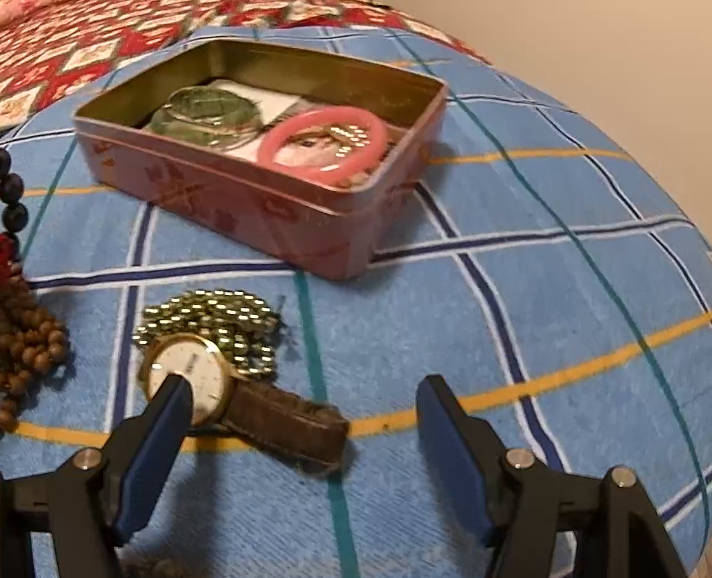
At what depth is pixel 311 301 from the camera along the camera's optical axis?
16.1 centimetres

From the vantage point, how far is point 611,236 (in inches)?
7.91

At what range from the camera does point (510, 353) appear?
0.151 metres

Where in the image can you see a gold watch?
(192, 372)

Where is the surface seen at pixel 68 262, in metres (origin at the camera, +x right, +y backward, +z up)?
(-0.145, -0.159, 0.013)

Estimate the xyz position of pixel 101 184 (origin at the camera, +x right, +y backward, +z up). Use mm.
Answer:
(-158, -200, 67)

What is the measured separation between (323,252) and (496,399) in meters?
0.090

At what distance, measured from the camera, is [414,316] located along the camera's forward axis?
159 millimetres

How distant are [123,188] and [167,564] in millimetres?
198

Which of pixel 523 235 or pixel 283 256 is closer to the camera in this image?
pixel 283 256

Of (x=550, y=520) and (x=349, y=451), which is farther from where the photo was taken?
(x=349, y=451)

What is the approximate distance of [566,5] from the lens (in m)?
0.908

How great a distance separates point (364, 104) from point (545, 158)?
0.138 meters

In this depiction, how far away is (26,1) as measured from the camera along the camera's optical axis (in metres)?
0.874

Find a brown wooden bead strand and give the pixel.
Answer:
(14, 349)

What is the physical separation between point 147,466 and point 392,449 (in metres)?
0.079

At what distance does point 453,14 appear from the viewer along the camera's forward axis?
1439mm

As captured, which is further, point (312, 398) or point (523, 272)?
point (523, 272)

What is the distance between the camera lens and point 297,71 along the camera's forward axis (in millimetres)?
257
